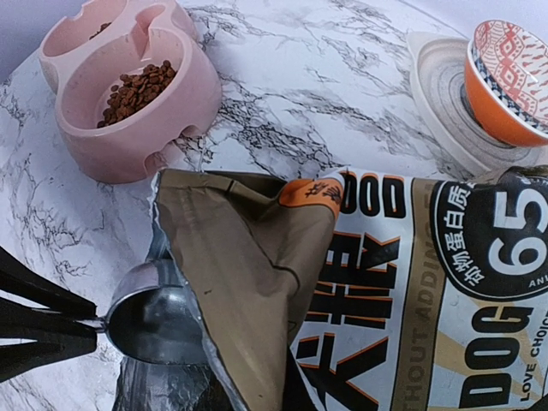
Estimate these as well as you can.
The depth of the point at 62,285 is 199 mm.
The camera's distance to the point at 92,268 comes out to 204 mm.
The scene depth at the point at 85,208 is 224 mm.
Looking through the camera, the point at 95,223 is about 218 mm away.
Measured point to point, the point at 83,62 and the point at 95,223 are 160 mm apart.
